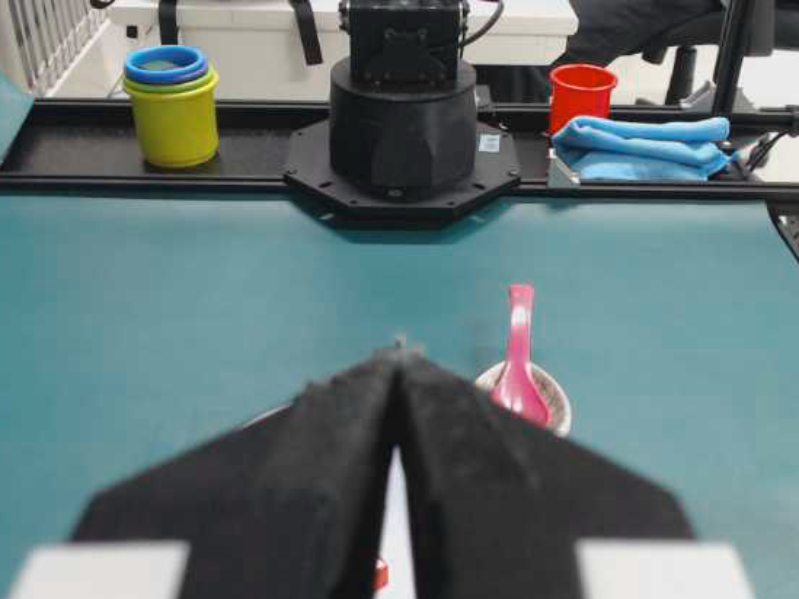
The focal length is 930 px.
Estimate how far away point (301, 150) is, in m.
0.84
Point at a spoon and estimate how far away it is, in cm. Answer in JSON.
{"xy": [518, 364], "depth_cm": 55.6}
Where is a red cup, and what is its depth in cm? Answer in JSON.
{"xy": [581, 95], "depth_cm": 89.8}
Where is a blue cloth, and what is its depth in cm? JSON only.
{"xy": [642, 144], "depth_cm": 86.2}
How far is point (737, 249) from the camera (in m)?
0.76
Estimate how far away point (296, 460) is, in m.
0.08
